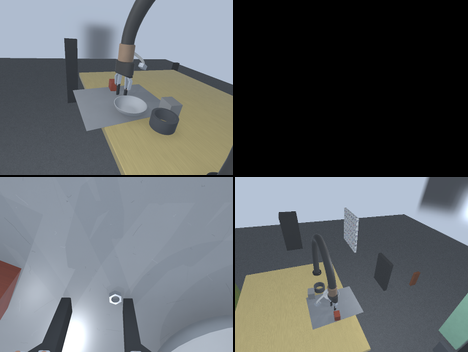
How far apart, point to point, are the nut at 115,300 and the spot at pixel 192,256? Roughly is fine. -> approx 70 millimetres
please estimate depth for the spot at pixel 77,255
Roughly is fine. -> I'd estimate 151 millimetres.
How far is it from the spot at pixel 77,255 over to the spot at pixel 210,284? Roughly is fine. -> My estimate is 110 millimetres.
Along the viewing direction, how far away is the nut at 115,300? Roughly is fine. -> It's about 170 millimetres away.
